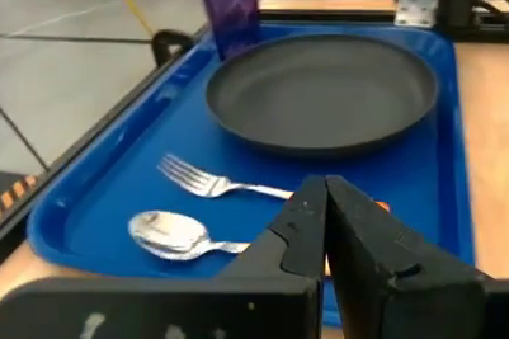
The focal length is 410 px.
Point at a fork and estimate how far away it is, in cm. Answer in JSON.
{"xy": [207, 184], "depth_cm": 38.0}
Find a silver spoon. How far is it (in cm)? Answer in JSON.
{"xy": [170, 234], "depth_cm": 32.4}
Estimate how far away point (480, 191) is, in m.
0.35
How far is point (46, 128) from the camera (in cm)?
219.5
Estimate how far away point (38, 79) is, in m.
2.72
